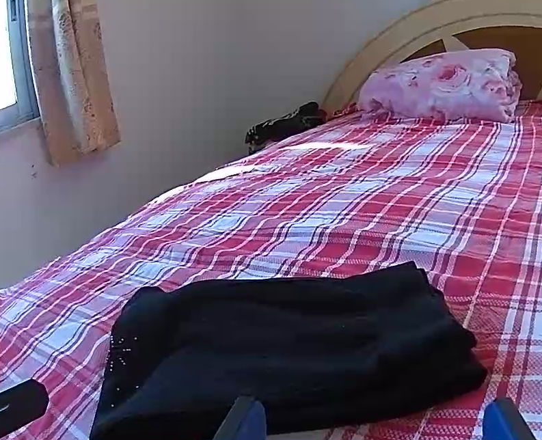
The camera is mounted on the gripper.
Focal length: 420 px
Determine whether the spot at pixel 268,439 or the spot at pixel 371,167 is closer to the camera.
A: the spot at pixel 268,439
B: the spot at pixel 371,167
A
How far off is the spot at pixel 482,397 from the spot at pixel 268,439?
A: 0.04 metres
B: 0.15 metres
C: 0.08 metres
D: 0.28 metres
B
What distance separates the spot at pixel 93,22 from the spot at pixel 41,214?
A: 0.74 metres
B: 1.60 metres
A
